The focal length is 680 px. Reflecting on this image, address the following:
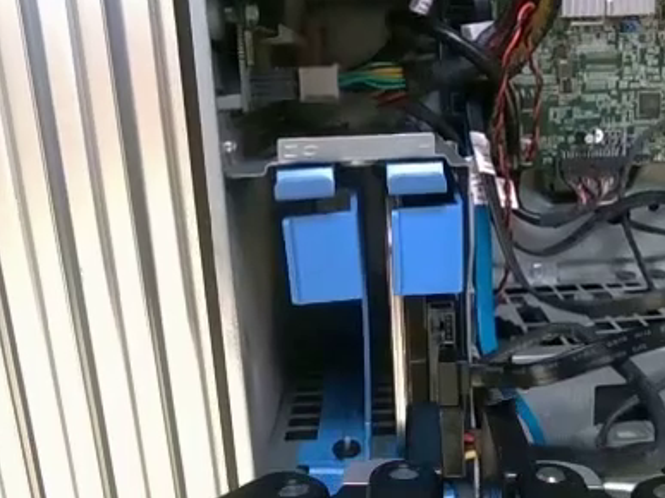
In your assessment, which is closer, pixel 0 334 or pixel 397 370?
pixel 397 370

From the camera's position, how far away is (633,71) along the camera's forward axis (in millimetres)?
310

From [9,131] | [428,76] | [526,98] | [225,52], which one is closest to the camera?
[225,52]

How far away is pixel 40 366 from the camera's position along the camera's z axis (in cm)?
36.7

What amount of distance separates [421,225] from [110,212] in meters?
0.207

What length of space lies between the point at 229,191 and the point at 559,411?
16.5 cm

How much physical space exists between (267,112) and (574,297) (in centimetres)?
18.6

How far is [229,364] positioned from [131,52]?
0.201m

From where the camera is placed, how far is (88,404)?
0.371 m

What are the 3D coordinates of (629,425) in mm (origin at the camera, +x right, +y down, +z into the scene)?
(120, 71, 266)

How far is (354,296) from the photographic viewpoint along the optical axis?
198 millimetres

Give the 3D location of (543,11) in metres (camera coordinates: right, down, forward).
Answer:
(0.079, -0.090, 0.246)

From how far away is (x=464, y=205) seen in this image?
0.194 metres

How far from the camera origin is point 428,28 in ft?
0.824

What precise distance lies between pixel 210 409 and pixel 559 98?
0.240 meters

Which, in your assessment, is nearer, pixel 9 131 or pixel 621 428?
pixel 621 428

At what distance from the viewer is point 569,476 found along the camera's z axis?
104mm

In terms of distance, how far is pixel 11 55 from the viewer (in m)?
0.334

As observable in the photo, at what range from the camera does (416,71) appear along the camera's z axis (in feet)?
0.875

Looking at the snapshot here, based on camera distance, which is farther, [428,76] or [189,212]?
[189,212]

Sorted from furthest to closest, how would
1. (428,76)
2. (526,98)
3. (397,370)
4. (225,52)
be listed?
(526,98) → (428,76) → (397,370) → (225,52)

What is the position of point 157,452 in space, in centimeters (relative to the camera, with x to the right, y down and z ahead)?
(-9.2, 10.8, 37.7)

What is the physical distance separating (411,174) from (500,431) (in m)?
0.081
